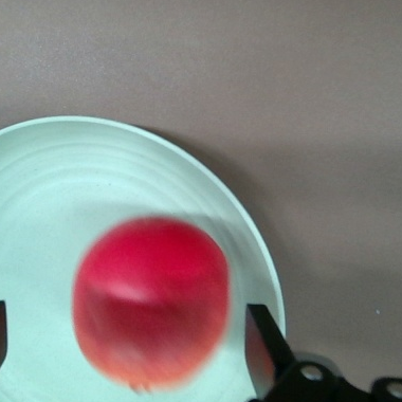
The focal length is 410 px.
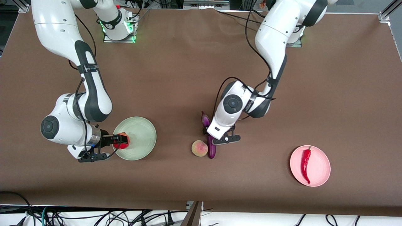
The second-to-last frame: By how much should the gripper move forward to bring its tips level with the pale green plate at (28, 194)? 9 cm.
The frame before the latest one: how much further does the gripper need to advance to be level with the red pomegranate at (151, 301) 2 cm.
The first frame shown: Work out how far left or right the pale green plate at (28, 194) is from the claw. Left by 7 cm.
